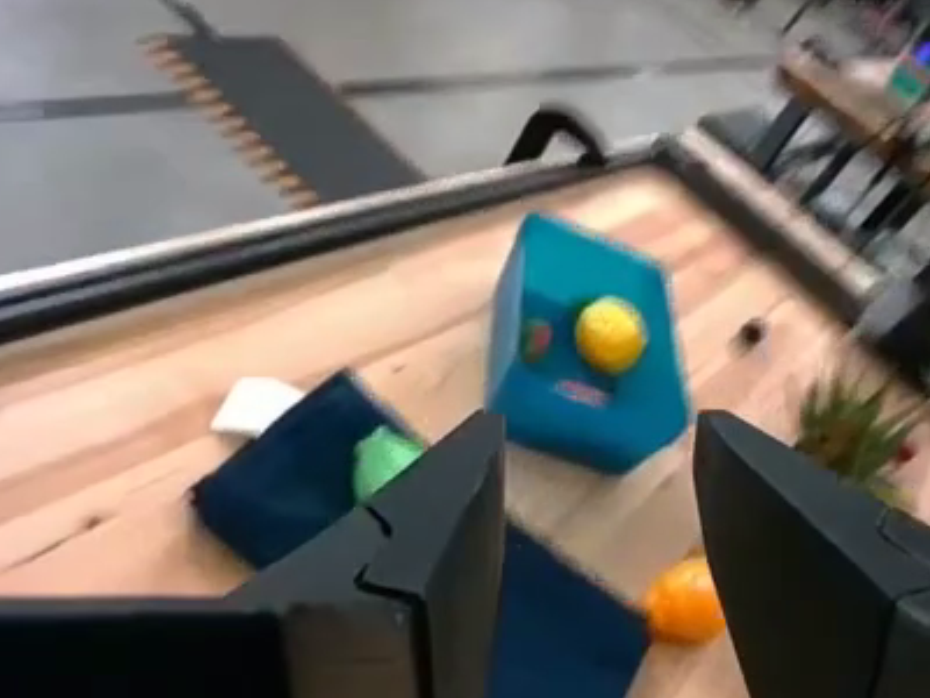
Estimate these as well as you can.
Sweeping sideways from the photo's centre, which direction gets you to the dark blue cloth seen at (x=273, y=496) before you hit the edge, left or right?

left

If the centre marker had to be moved to sit on the lemon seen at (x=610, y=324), should the marker go left or right?

right

Would the lemon appear on the right or left if this photo were shown mirrored?

left

To retreat from the dark blue cloth seen at (x=273, y=496), should a gripper at the image's centre head right or left in the picture?

right

